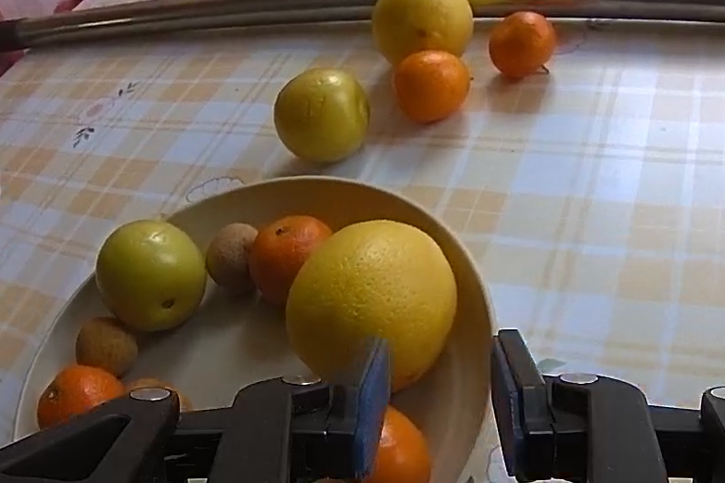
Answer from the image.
(1) if the fingers only open to 1.6 centimetres, is the small orange fruit @ 523,41 narrow enough for them? Answer yes or no.
Solution: No.
(2) Imagine the robot picked up the large yellow fruit @ 378,280 and placed it at the small orange fruit @ 523,41. Would it have moved the object closer to the camera or farther from the camera?
Solution: Farther.
(3) In the photo, compared with the small orange fruit @ 523,41, is the large yellow fruit @ 378,280 down or up?
Solution: Down.
(4) which direction does the large yellow fruit @ 378,280 need to be dragged to reach the small orange fruit @ 523,41, right or left?
Solution: Right.
